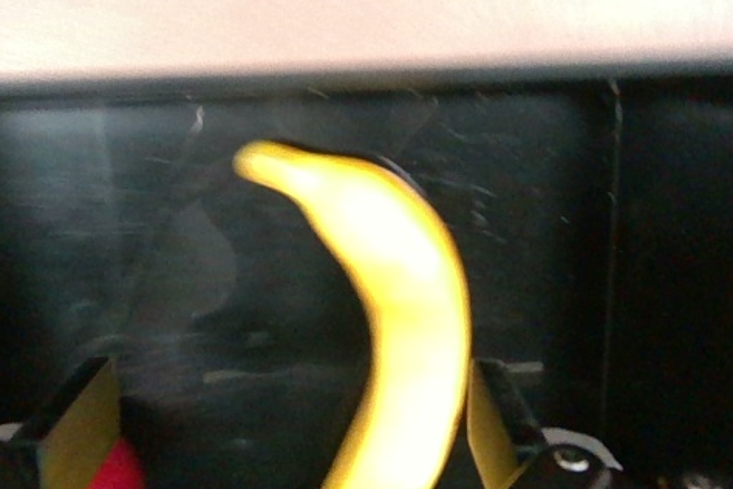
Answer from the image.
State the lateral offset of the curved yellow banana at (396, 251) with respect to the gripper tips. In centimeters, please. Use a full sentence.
To be in line with the curved yellow banana at (396, 251), the fingertips should slide 3.4 cm to the right.

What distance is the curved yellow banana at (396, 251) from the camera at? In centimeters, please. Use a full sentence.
The camera is separated from the curved yellow banana at (396, 251) by 22.0 cm.

